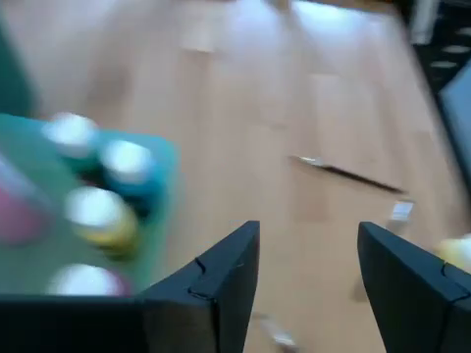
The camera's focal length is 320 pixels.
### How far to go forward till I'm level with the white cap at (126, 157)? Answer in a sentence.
Projected onto the approach axis, the distance from the fingertips to the white cap at (126, 157) comes to 12.3 cm.

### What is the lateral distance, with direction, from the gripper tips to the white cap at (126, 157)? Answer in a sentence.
Measured left/right from the fingertips, the white cap at (126, 157) sits 12.1 cm left.

